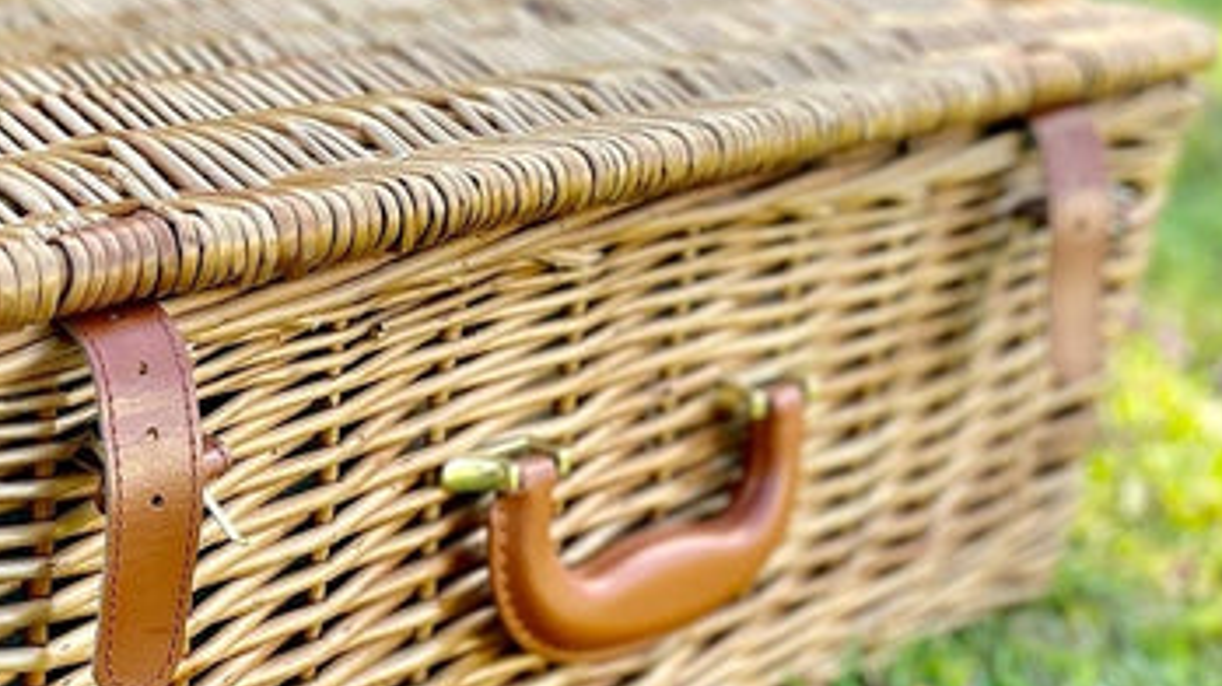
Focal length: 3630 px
Determine the distance from the basket handle grip at column 646, row 558 to the woven wicker lid at column 120, row 92.
A) 19 cm
B) 30 cm
A)
